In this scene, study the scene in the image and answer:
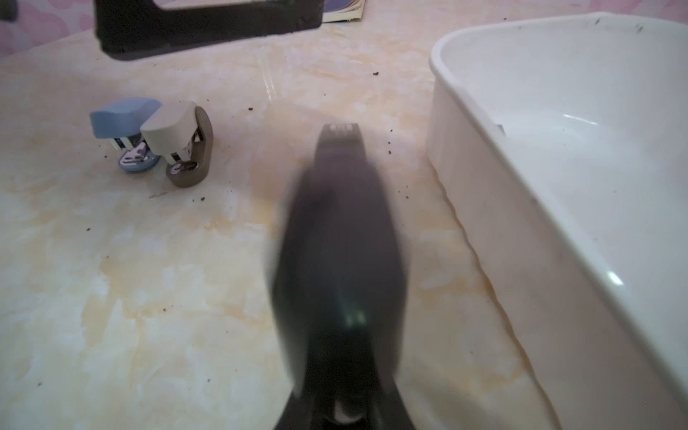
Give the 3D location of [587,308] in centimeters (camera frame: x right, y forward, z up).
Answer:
(6.5, 6.4, -2.3)

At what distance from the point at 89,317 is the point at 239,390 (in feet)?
0.301

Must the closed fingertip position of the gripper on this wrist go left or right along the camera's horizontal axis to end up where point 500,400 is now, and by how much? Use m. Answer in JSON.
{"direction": "right", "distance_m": 0.066}

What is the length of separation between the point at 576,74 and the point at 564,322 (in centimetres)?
17.8

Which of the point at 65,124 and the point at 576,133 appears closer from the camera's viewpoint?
the point at 576,133

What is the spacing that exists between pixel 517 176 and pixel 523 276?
1.45 inches

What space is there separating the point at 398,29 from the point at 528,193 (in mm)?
358

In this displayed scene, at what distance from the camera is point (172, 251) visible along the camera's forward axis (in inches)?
5.72

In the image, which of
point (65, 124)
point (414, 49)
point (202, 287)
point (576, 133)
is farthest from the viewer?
point (414, 49)

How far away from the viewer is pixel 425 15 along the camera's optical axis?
1.219 ft

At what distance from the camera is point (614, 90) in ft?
0.545

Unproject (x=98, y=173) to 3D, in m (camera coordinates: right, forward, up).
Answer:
(-0.193, 0.189, 0.031)

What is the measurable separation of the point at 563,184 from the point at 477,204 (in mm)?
93

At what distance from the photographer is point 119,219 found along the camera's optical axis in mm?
161

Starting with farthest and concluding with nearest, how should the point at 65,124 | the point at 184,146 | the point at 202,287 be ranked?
the point at 65,124
the point at 184,146
the point at 202,287

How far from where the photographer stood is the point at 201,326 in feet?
0.393

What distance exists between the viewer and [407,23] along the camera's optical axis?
0.355 metres

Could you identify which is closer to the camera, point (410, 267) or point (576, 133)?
point (410, 267)

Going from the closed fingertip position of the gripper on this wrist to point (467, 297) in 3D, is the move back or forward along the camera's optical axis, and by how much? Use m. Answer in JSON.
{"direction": "forward", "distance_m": 0.028}

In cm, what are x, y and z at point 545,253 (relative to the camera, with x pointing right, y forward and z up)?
(6.4, 7.5, -1.1)

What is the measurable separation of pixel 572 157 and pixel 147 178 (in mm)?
315

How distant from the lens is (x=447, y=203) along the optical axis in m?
0.157

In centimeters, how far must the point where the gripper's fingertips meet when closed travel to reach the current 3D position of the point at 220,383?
5.7

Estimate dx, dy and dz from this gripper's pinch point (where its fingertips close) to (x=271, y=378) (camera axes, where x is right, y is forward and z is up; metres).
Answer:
(-0.030, 0.011, -0.017)

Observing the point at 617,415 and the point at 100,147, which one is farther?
the point at 100,147

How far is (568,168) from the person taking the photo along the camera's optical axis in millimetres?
166

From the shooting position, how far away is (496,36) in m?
0.156
